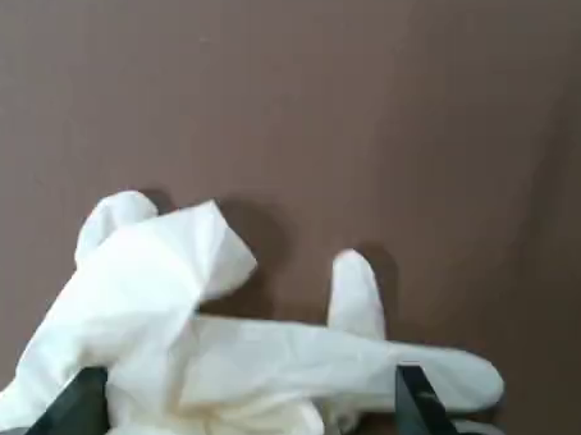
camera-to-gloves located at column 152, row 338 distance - 5.1 inches
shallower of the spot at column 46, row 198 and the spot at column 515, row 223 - the spot at column 46, row 198
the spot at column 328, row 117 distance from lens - 6.0 inches
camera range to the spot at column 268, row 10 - 5.8 inches
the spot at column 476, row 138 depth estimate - 6.4 inches
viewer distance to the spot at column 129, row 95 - 5.6 inches
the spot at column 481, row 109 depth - 6.4 inches
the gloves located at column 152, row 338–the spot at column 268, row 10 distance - 3.9 inches
